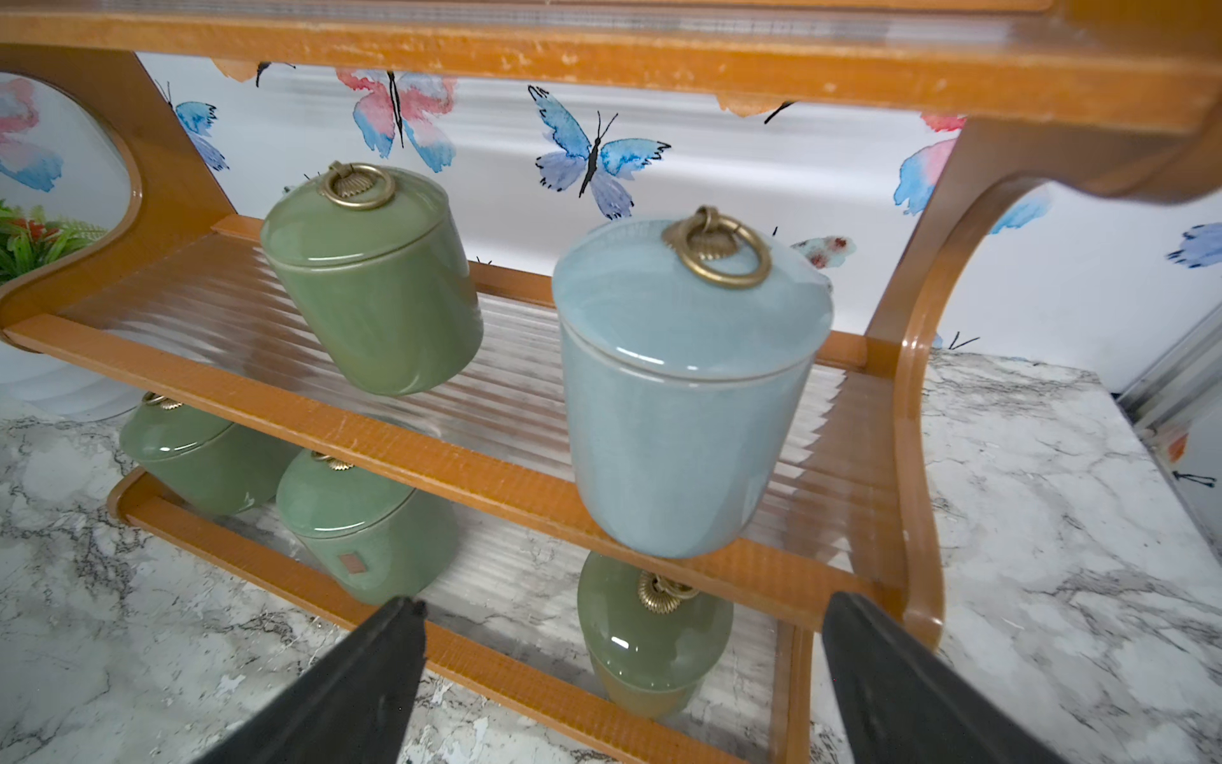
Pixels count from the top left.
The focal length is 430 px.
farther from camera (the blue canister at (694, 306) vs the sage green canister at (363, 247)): The sage green canister
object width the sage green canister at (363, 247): 71 mm
